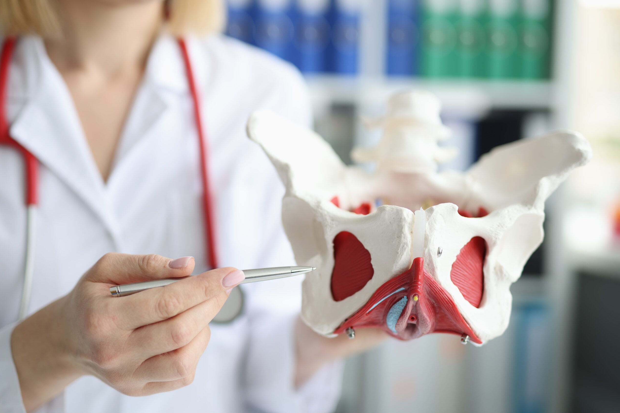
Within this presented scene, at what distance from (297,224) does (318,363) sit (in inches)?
13.7

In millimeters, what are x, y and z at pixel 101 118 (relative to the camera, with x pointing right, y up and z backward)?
(-357, 150, -815)

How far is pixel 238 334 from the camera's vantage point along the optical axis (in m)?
0.82

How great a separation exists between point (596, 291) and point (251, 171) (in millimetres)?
1272

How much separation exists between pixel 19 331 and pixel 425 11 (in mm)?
1414

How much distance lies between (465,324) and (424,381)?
1.27m

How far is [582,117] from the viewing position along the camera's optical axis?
1999 mm

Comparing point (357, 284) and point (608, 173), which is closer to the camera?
point (357, 284)

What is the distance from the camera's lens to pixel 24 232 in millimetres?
715

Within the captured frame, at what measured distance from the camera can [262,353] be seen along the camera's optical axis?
822mm

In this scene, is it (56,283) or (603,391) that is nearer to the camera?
(56,283)

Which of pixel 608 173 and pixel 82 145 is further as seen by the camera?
pixel 608 173

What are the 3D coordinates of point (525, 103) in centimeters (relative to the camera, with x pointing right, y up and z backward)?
(70, 34, -156)

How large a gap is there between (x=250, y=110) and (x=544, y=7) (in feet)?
3.87

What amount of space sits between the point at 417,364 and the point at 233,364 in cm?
92

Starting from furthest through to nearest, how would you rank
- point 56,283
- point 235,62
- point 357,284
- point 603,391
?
point 603,391 → point 235,62 → point 56,283 → point 357,284

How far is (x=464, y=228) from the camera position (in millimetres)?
456

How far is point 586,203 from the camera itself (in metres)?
2.12

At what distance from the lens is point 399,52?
154 centimetres

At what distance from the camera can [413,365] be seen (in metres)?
1.57

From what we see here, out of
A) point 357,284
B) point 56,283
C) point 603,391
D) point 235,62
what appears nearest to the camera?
point 357,284

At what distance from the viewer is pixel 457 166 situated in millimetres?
1562

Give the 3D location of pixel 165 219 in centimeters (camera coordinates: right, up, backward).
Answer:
(-24, -2, -78)
